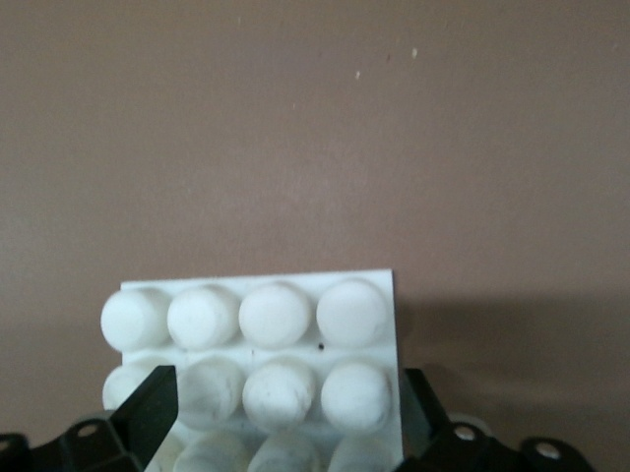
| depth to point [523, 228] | 16 cm. |
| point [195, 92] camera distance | 19 cm. |
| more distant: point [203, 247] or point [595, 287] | Point [203, 247]. |
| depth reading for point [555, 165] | 16 cm. |
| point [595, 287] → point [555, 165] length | 5 cm. |
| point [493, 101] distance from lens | 16 cm. |
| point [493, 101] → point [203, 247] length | 15 cm. |
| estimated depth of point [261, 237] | 18 cm. |
